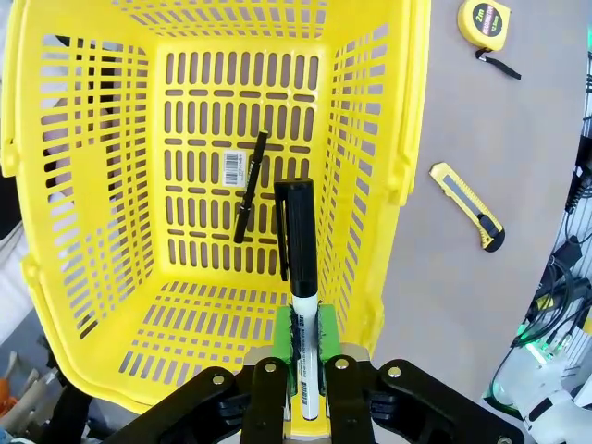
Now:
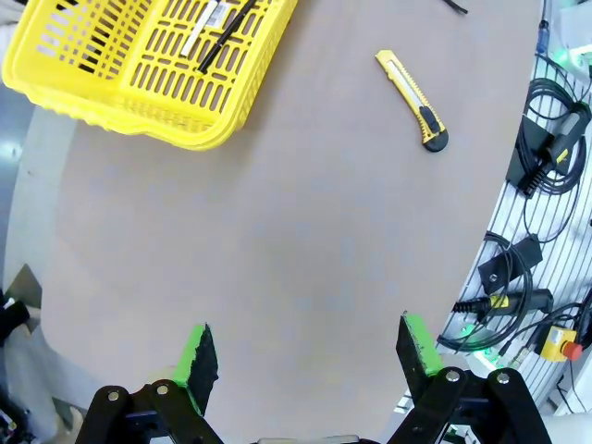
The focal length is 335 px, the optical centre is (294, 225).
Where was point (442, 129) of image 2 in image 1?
[500, 229]
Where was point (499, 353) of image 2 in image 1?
[547, 342]
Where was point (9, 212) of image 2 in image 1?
hidden
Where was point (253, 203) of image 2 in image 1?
hidden
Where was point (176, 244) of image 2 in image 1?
hidden
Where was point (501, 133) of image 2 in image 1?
[553, 205]
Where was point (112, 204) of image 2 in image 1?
hidden
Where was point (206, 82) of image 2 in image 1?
[256, 249]
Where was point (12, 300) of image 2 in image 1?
hidden
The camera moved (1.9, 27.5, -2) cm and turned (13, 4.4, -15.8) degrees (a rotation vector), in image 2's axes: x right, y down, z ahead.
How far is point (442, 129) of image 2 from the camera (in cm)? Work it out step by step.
Same point in image 1: (500, 229)
Lens distortion: too large to triangulate
Estimated depth ≈ 38.1 cm
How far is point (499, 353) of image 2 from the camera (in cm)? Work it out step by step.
Same point in image 1: (547, 342)
Lens distortion: too large to triangulate
Estimated depth ≈ 53.1 cm
